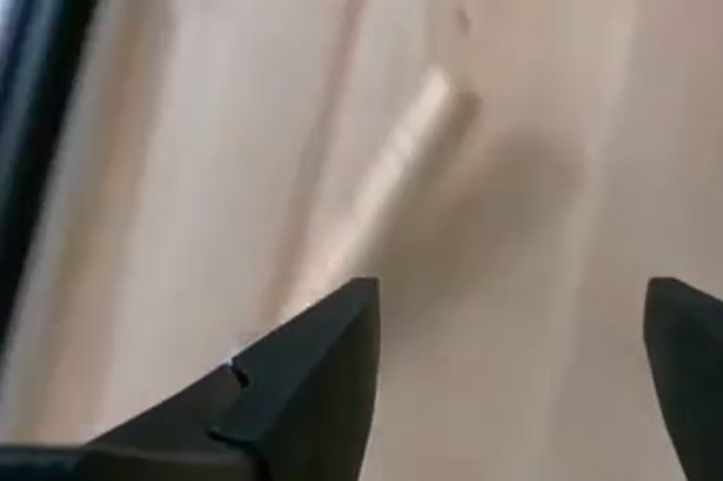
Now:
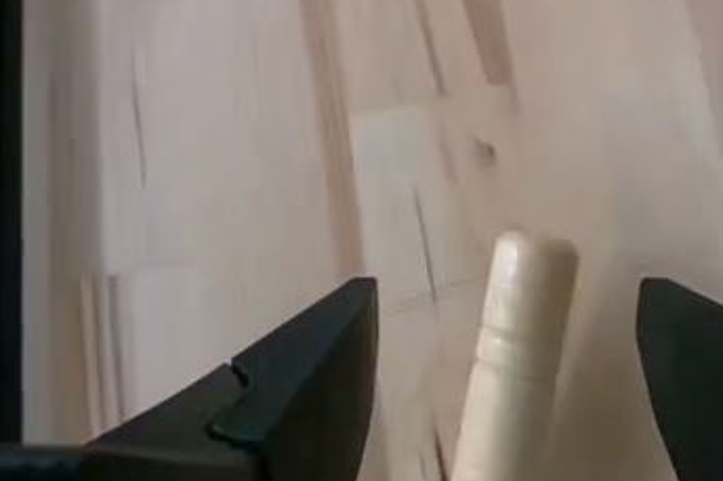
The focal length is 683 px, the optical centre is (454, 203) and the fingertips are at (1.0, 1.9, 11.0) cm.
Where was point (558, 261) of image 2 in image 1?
[465, 104]
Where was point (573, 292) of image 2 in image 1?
[468, 129]
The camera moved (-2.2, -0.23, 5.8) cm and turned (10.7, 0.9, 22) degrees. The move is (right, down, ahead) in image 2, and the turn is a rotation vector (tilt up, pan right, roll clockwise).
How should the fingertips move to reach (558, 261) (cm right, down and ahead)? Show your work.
In image 1: (465, 104)
Lens distortion: small
Corrected for the turn = (465, 104) rotated by (-10.7, -0.9, -22) degrees = (441, 234)
Disparity in x = 441 − 558 = -117 px
Pixels from centre = 441 − 454 = -13 px
Depth = (focal length × move right − pixels from centre × move ahead) / disparity = (683 × (-2.2) − (-13) × 5.8) / (-117) = (-1502.6 − (-75.4)) / (-117) = -1427.2 / (-117) = 12.2 cm
Right of the camera = (x − centre x) × depth / focal length = (558 − 454) × 12.2 / 683 = 1.9 cm
Down from the camera = (y − centre y) × depth / focal length = (261 − 203) × 12.2 / 683 = 1.0 cm
Offset = (right, down, depth) − fingertips = (1.9, 1.0, 12.2) − (1.0, 1.9, 11.0) = (0.9, -0.9, 1.2) cm
Is that point where the fingertips would close? maybe
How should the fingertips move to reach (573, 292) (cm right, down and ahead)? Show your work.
In image 1: (468, 129)
Lens distortion: small
Corrected for the turn = (468, 129) rotated by (-10.7, -0.9, -22) degrees = (453, 256)
Disparity in x = 453 − 573 = -120 px
Pixels from centre = 453 − 454 = -1 px
Depth = (focal length × move right − pixels from centre × move ahead) / disparity = (683 × (-2.2) − (-1) × 5.8) / (-120) = (-1502.6 − (-5.8)) / (-120) = -1496.8 / (-120) = 12.5 cm
Right of the camera = (x − centre x) × depth / focal length = (573 − 454) × 12.5 / 683 = 2.2 cm
Down from the camera = (y − centre y) × depth / focal length = (292 − 203) × 12.5 / 683 = 1.6 cm
Offset = (right, down, depth) − fingertips = (2.2, 1.6, 12.5) − (1.0, 1.9, 11.0) = (1.2, -0.3, 1.5) cm
Is that point where the fingertips would close? maybe
